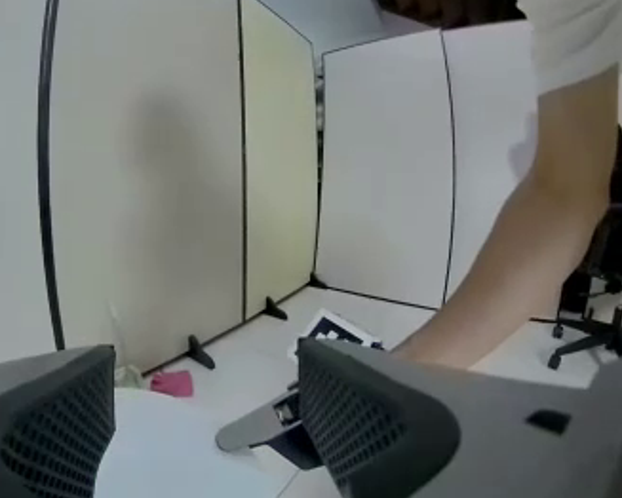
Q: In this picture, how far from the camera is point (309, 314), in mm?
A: 1725 mm
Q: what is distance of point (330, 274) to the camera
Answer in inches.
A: 87.1 in
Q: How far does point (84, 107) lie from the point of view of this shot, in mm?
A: 588 mm
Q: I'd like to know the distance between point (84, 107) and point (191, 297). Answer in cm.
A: 83.7 cm
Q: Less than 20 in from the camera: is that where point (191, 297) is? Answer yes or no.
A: no
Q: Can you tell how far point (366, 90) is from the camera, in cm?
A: 194.3 cm
